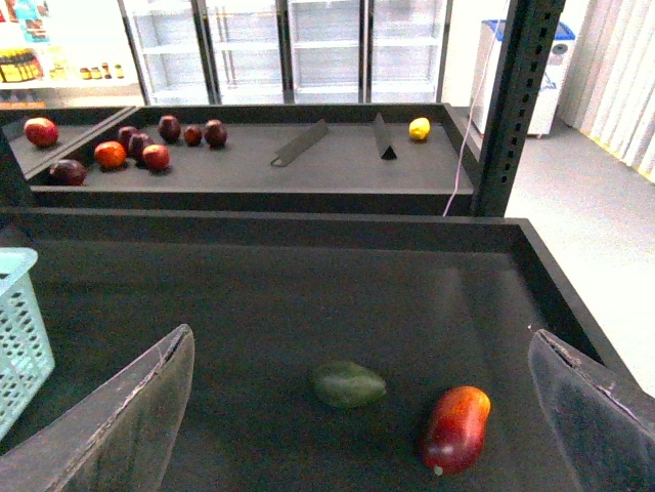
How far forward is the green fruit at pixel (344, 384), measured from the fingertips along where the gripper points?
0.286 m
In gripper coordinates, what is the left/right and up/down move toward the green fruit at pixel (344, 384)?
right: 0.012 m, down: 0.336 m
